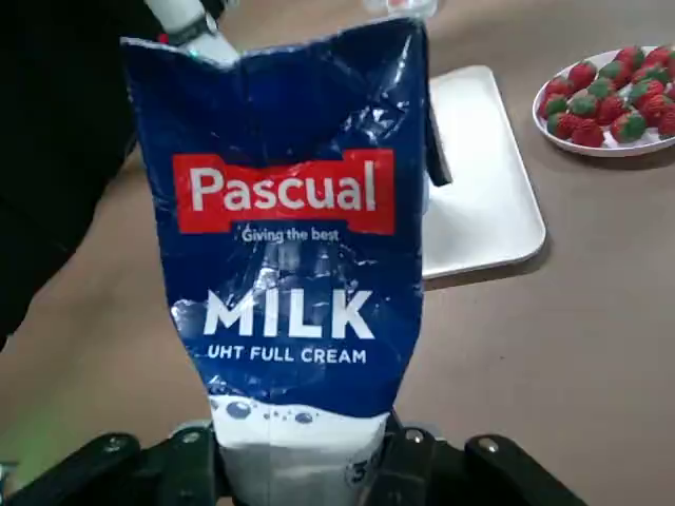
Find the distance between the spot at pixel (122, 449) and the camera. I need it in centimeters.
About 10.3 centimeters from the camera.
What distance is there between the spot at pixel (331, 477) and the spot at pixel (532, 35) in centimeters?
Straight line: 73.5 centimeters.
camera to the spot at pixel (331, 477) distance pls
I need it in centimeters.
The spot at pixel (331, 477) sits about 10.1 centimeters away.
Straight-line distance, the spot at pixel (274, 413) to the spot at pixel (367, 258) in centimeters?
~4.4 centimeters
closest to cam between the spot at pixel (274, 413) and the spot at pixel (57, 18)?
The spot at pixel (274, 413) sits closer.
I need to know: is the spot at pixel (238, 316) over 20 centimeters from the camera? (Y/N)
N
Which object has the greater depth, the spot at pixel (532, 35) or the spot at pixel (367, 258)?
That would be the spot at pixel (532, 35).
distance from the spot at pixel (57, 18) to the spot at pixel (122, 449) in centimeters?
Straight line: 109.2 centimeters.
